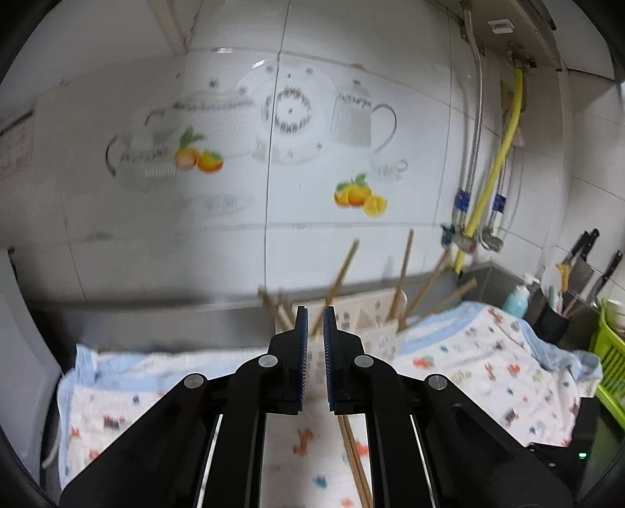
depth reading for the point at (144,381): 27 cm
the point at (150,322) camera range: 29 cm
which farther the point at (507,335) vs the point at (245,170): The point at (507,335)
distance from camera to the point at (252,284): 36 cm
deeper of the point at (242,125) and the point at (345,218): The point at (345,218)
